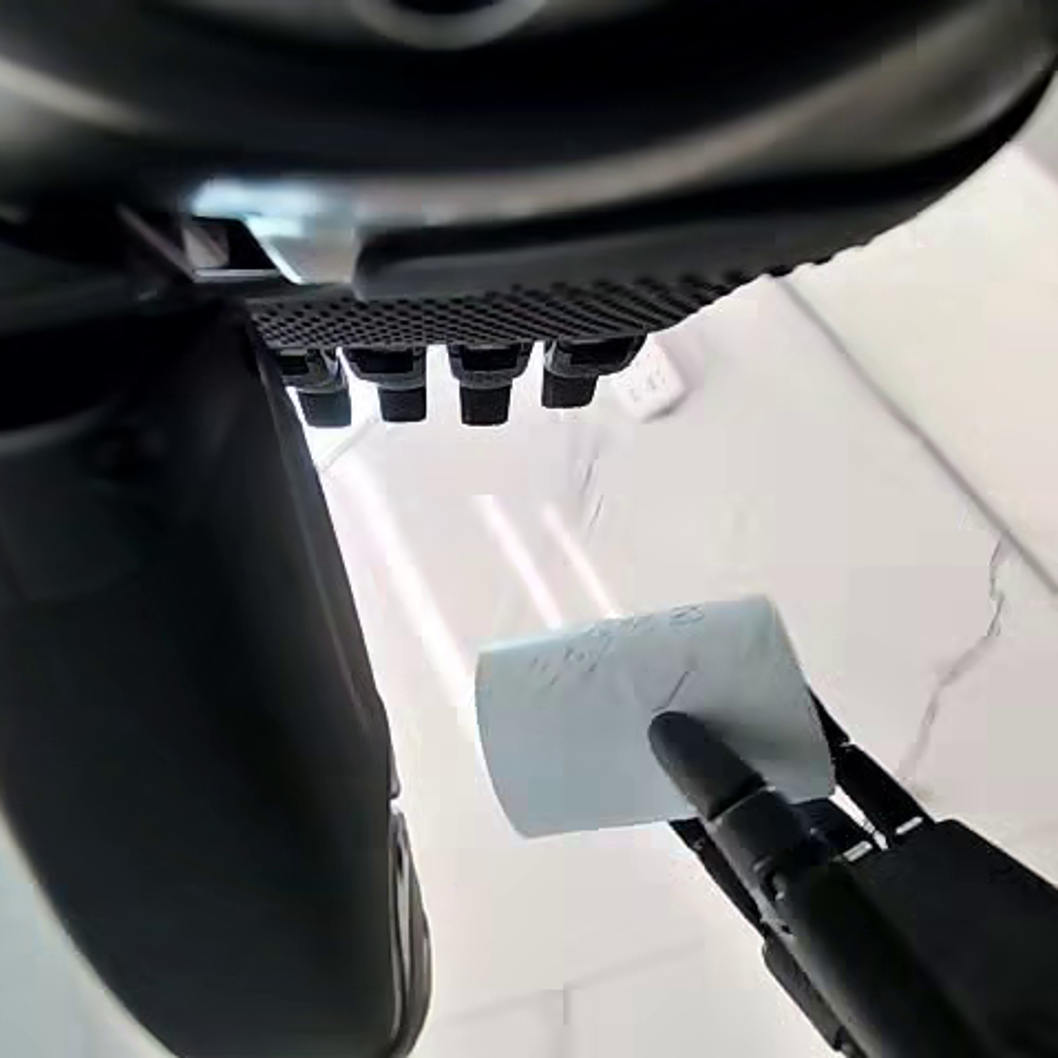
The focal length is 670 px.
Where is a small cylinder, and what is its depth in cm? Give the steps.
Position in the image: (643, 710)
Edges: (482, 744), (809, 694)
Apparent size = sqrt((809 - 482)**2 + (744 - 694)**2) = 331 px
Actual size ~ 11.1 cm
Distance from the camera = focal length * actual size / apparent size = 670 * 11.1 / 331 = 22.5 cm
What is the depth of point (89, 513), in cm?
4.6
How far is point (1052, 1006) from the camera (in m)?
0.148
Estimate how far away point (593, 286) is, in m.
0.064
